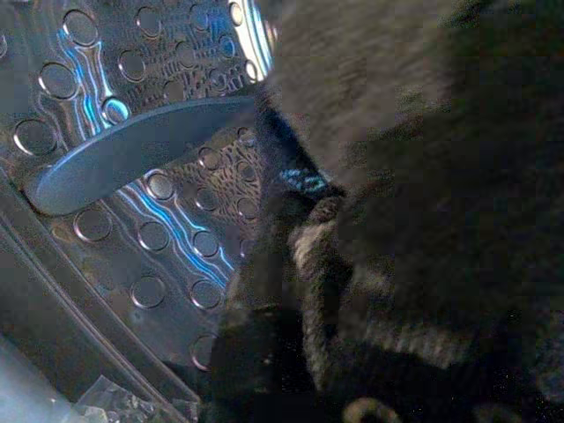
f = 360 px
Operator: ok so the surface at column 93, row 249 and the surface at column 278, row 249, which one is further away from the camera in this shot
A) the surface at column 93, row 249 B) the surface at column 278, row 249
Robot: A
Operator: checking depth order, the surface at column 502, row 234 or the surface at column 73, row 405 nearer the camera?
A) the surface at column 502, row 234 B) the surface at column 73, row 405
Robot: A
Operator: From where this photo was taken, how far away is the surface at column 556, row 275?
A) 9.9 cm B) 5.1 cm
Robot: B
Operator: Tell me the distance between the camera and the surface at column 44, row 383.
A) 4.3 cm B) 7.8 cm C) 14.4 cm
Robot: C
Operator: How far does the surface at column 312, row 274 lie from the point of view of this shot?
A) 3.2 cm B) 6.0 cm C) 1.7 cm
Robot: B
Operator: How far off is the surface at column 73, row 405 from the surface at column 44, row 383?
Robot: 1.5 cm
